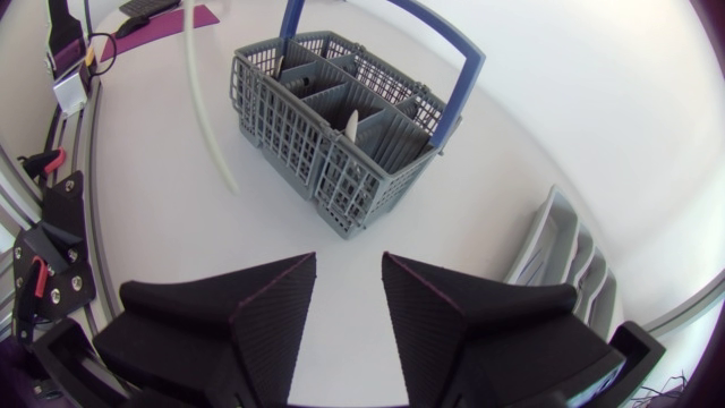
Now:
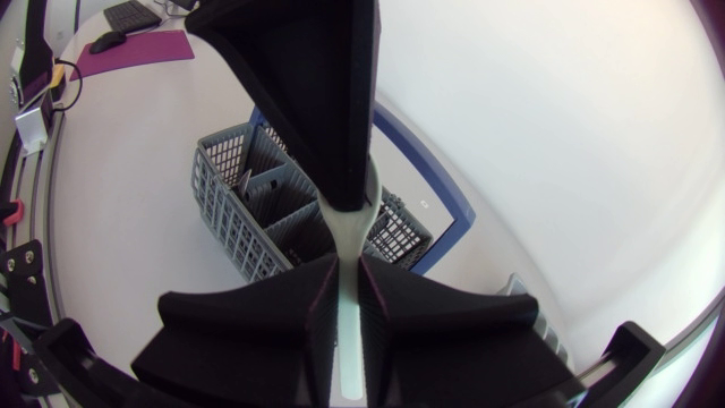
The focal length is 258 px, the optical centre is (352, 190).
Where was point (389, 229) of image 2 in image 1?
[420, 117]
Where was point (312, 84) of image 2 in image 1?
moved
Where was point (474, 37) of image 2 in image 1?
out of view
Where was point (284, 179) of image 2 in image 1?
[316, 76]
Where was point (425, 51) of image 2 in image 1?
out of view
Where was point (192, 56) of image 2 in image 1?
[216, 21]
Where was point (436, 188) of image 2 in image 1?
[444, 32]
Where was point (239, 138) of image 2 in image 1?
[271, 51]
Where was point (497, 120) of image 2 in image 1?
[518, 44]
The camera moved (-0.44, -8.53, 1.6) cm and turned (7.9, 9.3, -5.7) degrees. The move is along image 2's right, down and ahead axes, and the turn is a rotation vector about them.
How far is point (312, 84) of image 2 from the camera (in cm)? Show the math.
In image 1: it moved, so can't triangulate
Estimated depth ≈ 6.0 cm
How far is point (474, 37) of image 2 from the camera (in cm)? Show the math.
In image 1: out of view, so can't triangulate
Estimated depth ≈ 57.3 cm
